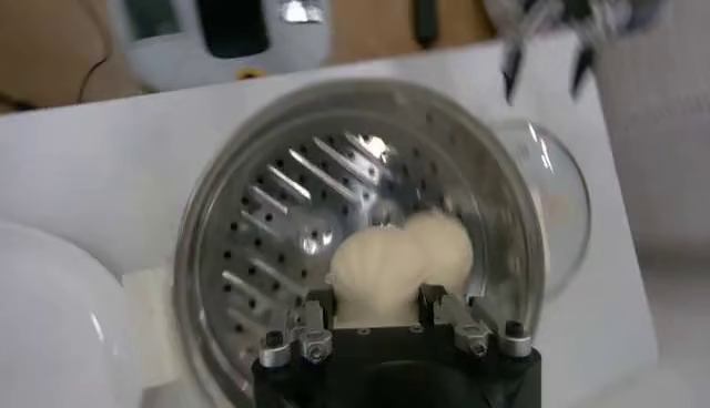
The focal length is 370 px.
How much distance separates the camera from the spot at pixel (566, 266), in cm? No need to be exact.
about 58 centimeters
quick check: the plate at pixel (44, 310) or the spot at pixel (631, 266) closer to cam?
the plate at pixel (44, 310)
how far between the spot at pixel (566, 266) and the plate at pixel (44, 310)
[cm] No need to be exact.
about 69 centimeters
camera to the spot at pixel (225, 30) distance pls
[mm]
about 930 millimeters
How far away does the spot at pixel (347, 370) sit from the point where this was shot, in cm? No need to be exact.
about 14 centimeters
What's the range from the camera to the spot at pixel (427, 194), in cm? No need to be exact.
about 37 centimeters
